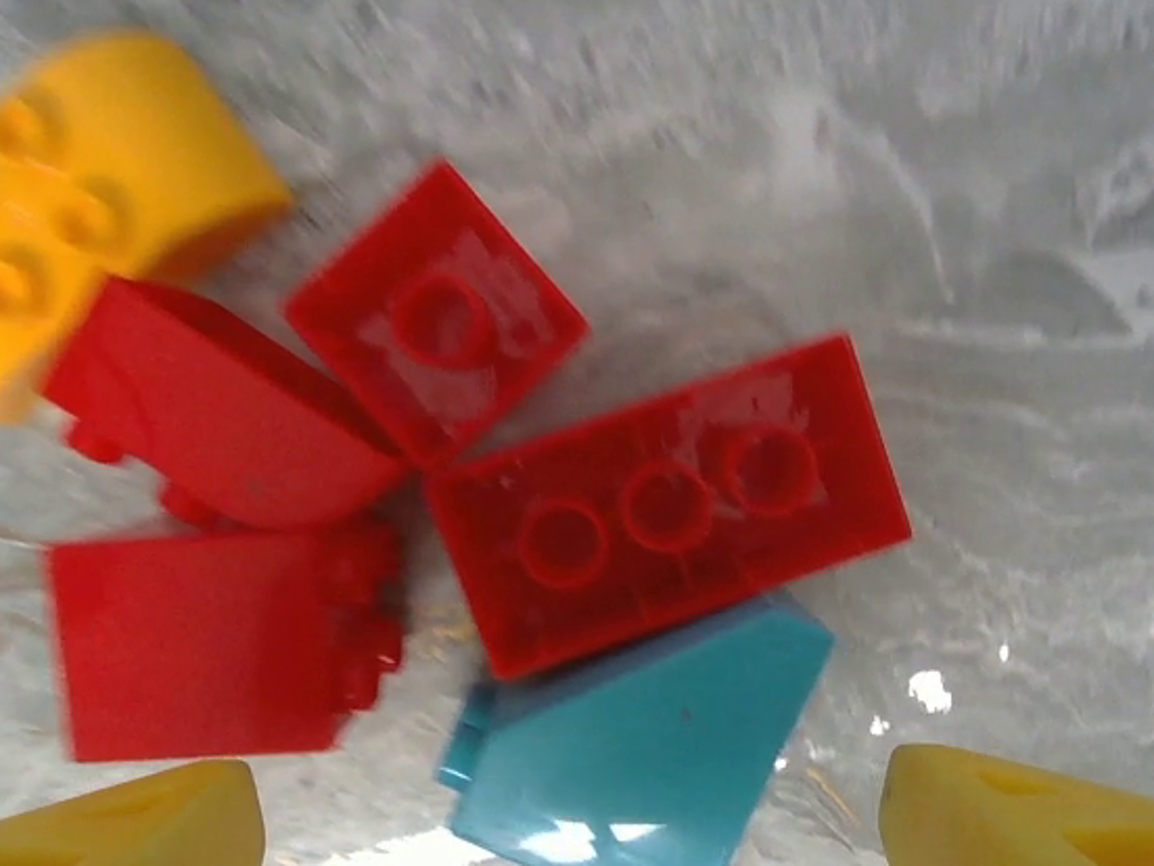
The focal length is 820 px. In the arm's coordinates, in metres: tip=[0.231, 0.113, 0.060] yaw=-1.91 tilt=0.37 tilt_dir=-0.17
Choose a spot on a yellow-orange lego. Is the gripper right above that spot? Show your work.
Yellow-orange lego: pixel (113, 166)
Spot straight below the gripper: (577, 730)
Error right in the picture ≈ -0.067 m
Error up in the picture ≈ 0.080 m
Picture right, in the arm's axes = (cos(yaw), sin(yaw)) = (cos(-1.91), sin(-1.91)) = (-0.333, -0.943)
Picture up, in the arm's axes = (-sin(yaw), cos(yaw)) = (0.943, -0.333)
Move = error right * picture right + error up * picture up = -0.067 * (-0.333, -0.943) + 0.080 * (0.943, -0.333) = (0.098, 0.037) m
Target = tip + move = (0.231, 0.113) + (0.098, 0.037) = (0.329, 0.150) m
Distance to move = sqrt(0.098^2 + 0.037^2) = 0.105 m
Lined up (within 0.02 m)? 0.105 >= 0.02, so no
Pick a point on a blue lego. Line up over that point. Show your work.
Blue lego: pixel (611, 775)
Spot straight below the gripper: (577, 730)
Error right in the picture ≈ 0.005 m
Error up in the picture ≈ -0.007 m
Picture right, in the arm's axes = (cos(yaw), sin(yaw)) = (cos(-1.91), sin(-1.91)) = (-0.333, -0.943)
Picture up, in the arm's axes = (-sin(yaw), cos(yaw)) = (0.943, -0.333)
Move = error right * picture right + error up * picture up = 0.005 * (-0.333, -0.943) + (-0.007) * (0.943, -0.333) = (-0.008, -0.002) m
Target = tip + move = (0.231, 0.113) + (-0.008, -0.002) = (0.223, 0.111) m
Distance to move = sqrt((-0.008)^2 + (-0.002)^2) = 0.008 m
Lined up before the move (within 0.02 m)? 0.008 < 0.02, so yes
